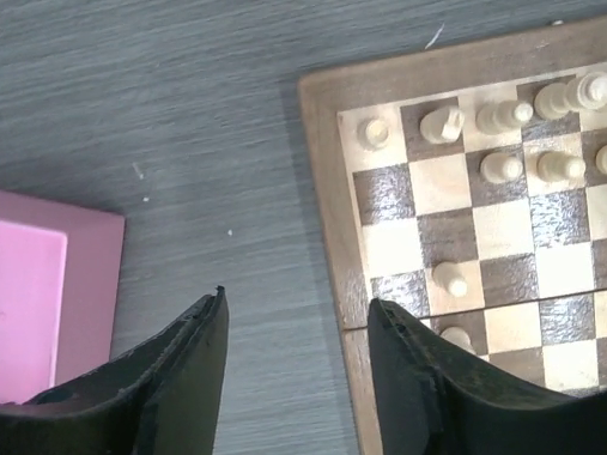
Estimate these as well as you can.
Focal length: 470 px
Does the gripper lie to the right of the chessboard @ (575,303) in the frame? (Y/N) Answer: N
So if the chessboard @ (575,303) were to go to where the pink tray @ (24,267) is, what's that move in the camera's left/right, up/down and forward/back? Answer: 13.0 inches left; 0.7 inches up; 1.4 inches forward
